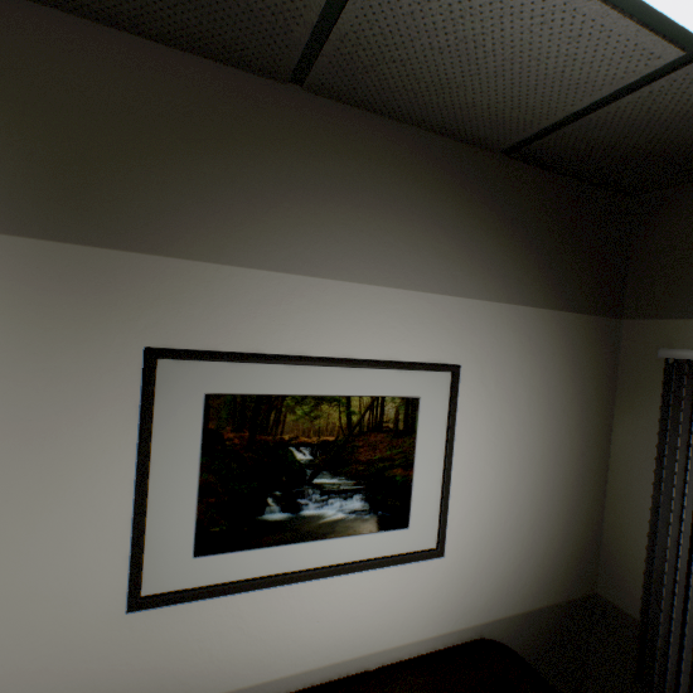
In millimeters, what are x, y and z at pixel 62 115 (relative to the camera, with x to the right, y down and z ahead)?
(-866, -706, 1241)

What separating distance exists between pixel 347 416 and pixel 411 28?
132cm

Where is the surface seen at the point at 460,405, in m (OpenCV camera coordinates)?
(0.54, 0.28, 1.89)

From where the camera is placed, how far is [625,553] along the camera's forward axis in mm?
2207

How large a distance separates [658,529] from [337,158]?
2311 millimetres

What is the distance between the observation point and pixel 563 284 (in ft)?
6.90

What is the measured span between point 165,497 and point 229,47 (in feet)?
4.98

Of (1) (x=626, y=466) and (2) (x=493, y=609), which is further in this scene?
(1) (x=626, y=466)

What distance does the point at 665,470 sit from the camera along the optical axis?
198 cm

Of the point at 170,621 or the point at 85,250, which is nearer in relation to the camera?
the point at 85,250

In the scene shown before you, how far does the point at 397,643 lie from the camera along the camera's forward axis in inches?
71.9

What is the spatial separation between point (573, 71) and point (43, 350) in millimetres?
1893

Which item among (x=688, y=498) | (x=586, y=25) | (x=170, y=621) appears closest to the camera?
(x=586, y=25)

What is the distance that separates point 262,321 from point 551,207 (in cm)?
158

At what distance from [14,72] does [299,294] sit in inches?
41.7

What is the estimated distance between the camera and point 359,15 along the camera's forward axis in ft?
3.73

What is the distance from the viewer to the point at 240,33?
1248 mm

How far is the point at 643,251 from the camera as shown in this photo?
222 centimetres

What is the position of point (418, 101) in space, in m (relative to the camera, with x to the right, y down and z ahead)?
(0.28, -0.93, 1.52)

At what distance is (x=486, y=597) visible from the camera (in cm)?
202

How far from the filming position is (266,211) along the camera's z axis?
149 centimetres

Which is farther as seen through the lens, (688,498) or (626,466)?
(626,466)

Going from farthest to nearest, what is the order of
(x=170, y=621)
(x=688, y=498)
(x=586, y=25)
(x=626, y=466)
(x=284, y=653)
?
(x=626, y=466) → (x=688, y=498) → (x=284, y=653) → (x=170, y=621) → (x=586, y=25)
